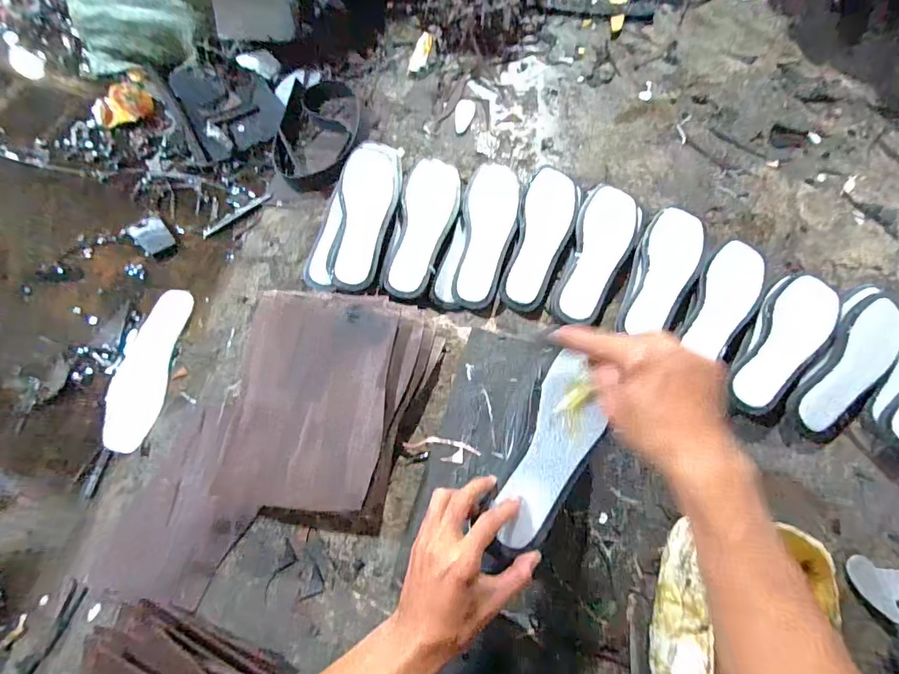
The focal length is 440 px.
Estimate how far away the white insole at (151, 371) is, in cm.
64.4
